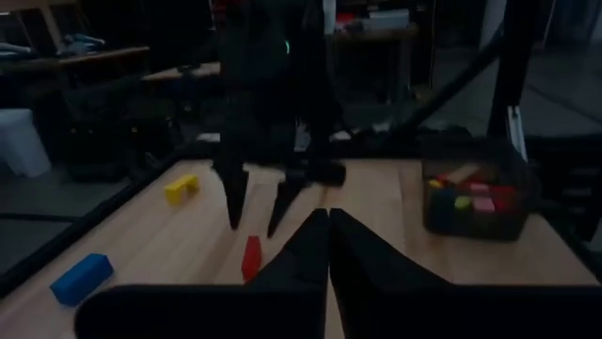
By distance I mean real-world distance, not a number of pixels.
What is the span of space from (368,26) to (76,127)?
8.458 ft

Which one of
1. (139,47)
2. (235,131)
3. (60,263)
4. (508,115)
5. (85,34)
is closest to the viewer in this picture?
(235,131)

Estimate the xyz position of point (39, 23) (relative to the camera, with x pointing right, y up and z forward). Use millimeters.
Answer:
(-3200, 1810, 3664)

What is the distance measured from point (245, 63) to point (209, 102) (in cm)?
359.7

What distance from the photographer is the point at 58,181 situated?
2.849 metres

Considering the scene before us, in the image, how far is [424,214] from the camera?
1.486 ft

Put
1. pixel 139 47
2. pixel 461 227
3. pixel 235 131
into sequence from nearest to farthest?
pixel 235 131 < pixel 461 227 < pixel 139 47

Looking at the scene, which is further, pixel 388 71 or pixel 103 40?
pixel 103 40

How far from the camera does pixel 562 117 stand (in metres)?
2.912

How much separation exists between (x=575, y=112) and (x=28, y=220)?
4.894 meters

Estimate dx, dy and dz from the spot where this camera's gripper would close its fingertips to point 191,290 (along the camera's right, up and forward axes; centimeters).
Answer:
(-2.3, 0.5, -7.4)

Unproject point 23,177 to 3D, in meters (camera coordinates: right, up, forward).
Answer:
(-2.793, -0.050, 3.019)

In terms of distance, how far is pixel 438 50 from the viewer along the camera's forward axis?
4413 mm

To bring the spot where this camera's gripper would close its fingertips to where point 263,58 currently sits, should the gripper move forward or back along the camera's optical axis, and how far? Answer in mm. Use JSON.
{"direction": "forward", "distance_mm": 148}

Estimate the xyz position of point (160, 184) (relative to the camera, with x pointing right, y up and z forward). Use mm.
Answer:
(-316, -26, 672)

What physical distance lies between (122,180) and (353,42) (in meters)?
2.324

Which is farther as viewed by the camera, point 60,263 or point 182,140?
point 182,140

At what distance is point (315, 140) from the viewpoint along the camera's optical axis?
0.709 metres

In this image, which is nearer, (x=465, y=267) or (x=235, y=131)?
(x=235, y=131)

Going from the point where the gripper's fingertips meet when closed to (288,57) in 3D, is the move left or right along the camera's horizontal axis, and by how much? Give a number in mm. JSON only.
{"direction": "left", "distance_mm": 23}

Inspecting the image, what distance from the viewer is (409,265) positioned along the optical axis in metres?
0.067

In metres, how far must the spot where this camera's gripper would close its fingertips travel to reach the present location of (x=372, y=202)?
0.433

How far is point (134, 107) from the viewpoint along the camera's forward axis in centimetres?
354.5

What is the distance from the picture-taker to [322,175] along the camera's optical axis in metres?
0.322

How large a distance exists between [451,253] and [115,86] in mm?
3935

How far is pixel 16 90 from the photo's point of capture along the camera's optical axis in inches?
120.81

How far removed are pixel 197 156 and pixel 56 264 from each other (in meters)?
0.380
